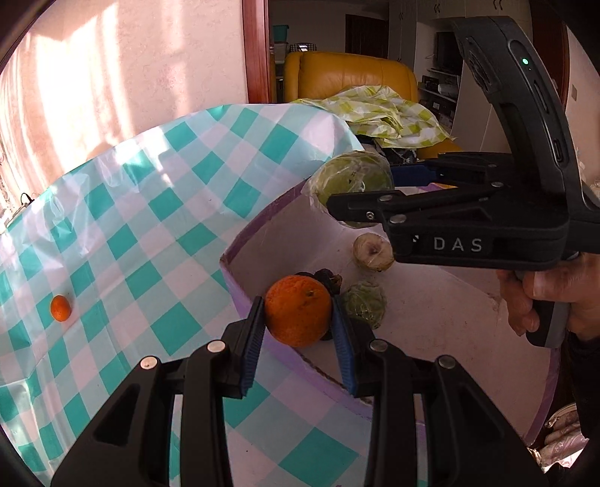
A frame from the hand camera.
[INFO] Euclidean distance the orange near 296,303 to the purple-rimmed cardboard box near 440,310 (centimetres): 24.8
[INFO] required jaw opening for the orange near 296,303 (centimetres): 3.2
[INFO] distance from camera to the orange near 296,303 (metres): 0.104
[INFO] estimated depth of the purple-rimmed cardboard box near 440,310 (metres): 0.255
